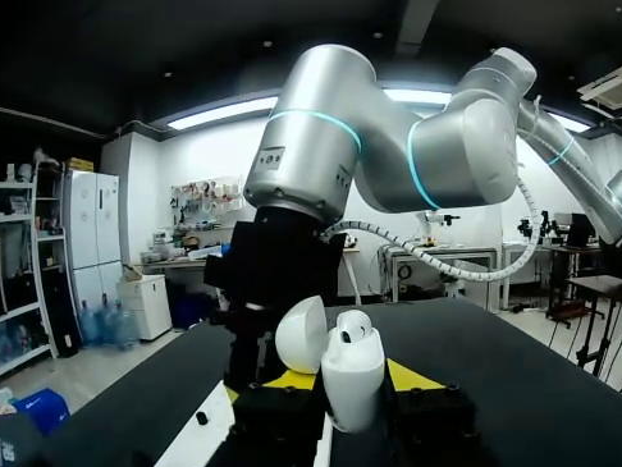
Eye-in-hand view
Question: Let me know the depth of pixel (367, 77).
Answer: 246 millimeters.

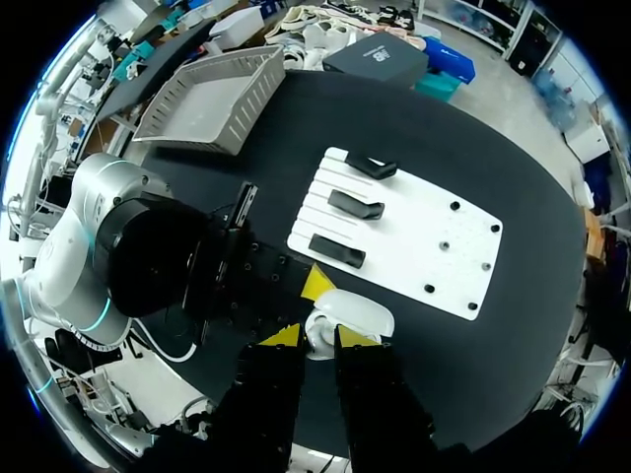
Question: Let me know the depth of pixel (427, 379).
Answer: 242 millimeters.

